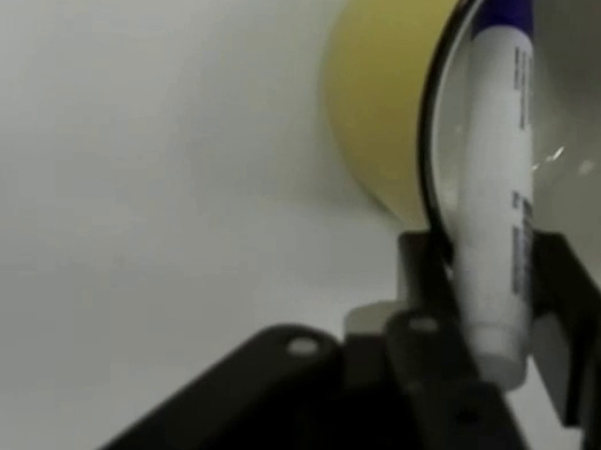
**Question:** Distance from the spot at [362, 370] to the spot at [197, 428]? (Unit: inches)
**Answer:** Around 1.2in.

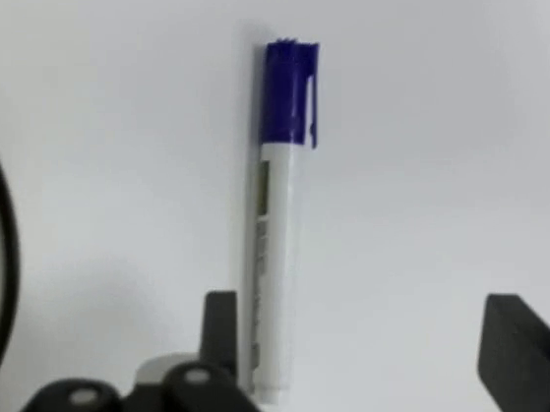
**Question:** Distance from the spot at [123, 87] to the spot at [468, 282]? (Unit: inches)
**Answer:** Around 7.4in.

